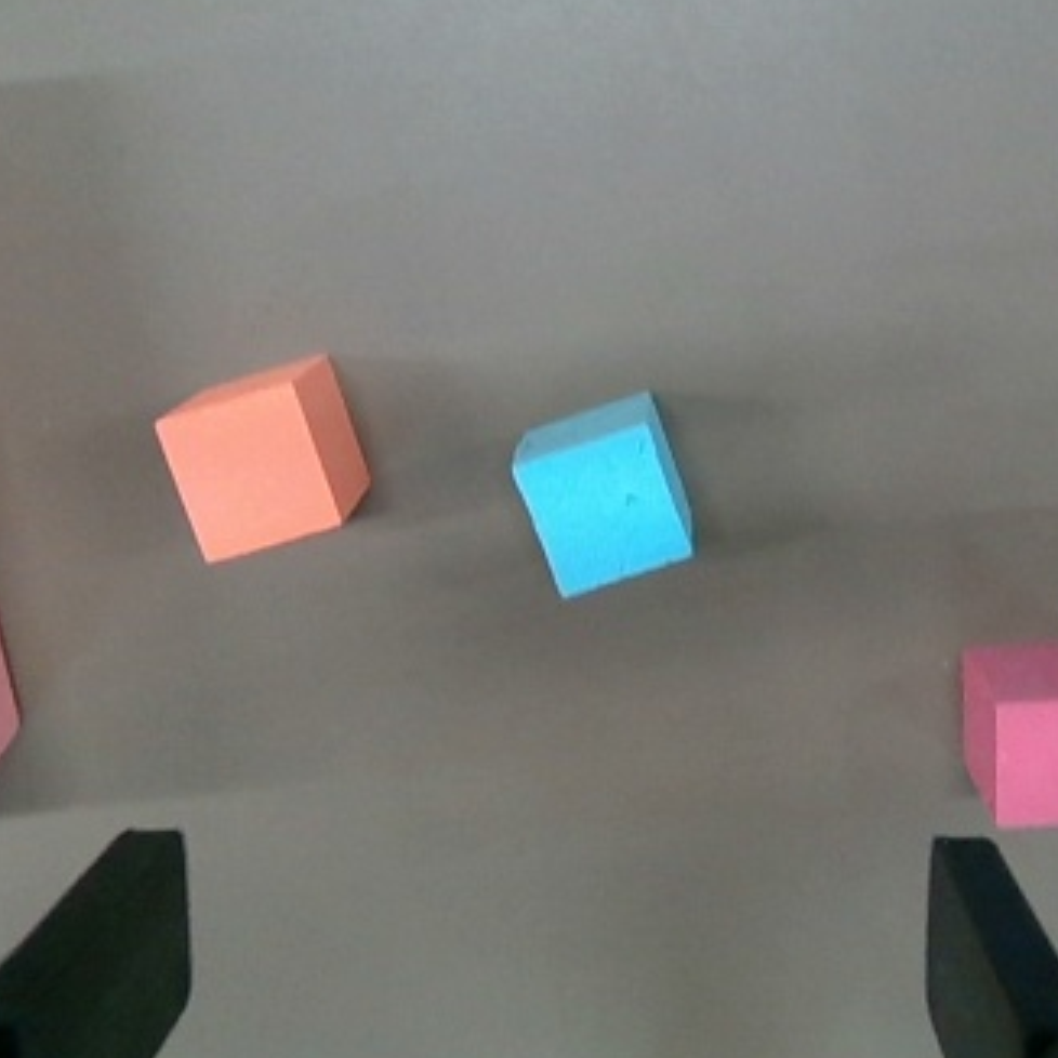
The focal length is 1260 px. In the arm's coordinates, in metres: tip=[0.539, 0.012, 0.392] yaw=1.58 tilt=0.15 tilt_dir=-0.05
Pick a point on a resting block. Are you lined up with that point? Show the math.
Resting block: at (602, 481)
Going straight down, the gripper lands at: (626, 318)
Gap right in the picture: about -0.011 m
Gap up in the picture: about -0.055 m
Picture right, in the arm's axes = (cos(yaw), sin(yaw)) = (cos(1.58), sin(1.58)) = (-0.009, 1.000)
Picture up, in the arm's axes = (-sin(yaw), cos(yaw)) = (-1.000, -0.009)
Move = gap right * picture right + gap up * picture up = -0.011 * (-0.009, 1.000) + (-0.055) * (-1.000, -0.009) = (0.055, -0.011) m
Goal = tip + move = (0.539, 0.012) + (0.055, -0.011) = (0.594, 0.001) m
Length of the move = sqrt(0.055^2 + (-0.011)^2) = 0.056 m
Lined up (within 0.02 m)? 0.056 >= 0.02, so no
